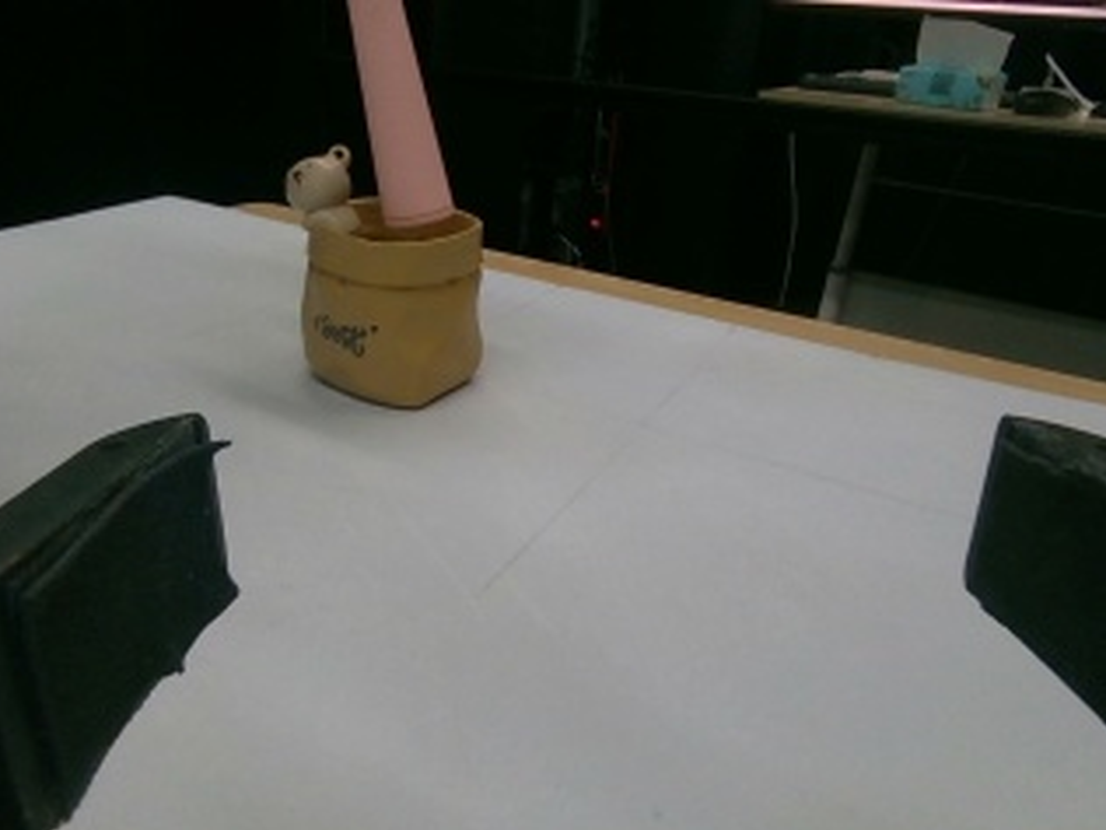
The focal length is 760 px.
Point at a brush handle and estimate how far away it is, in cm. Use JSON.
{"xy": [400, 124], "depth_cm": 31.2}
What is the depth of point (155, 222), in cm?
58.5
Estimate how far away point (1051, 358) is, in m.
1.483
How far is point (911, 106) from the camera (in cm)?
111.8
